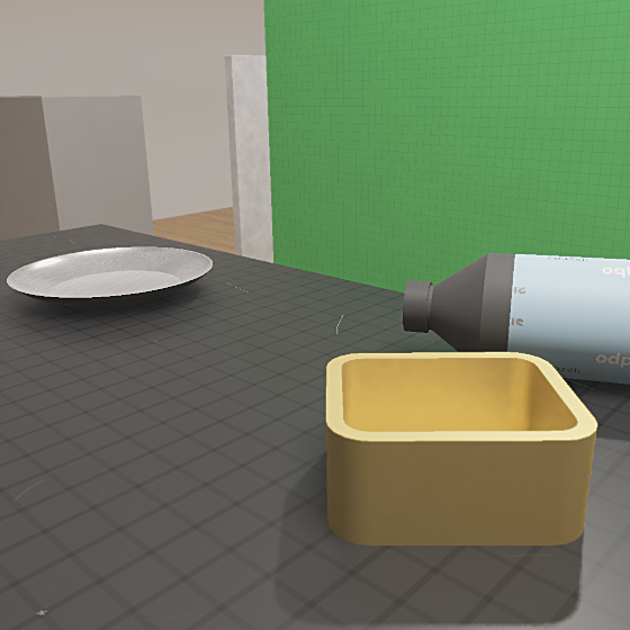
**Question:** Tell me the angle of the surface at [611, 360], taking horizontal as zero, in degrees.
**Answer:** About 70°.

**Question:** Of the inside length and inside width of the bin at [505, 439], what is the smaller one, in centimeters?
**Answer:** About 6.6 centimetres.

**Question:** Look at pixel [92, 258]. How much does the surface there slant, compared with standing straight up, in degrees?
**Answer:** About 56°.

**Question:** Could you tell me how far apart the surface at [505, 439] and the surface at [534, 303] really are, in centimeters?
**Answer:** About 13.5 centimetres.

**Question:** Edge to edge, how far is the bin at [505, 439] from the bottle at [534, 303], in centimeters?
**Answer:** About 4.9 centimetres.

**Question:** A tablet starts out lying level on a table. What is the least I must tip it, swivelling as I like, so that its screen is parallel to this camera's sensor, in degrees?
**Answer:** About 71°.

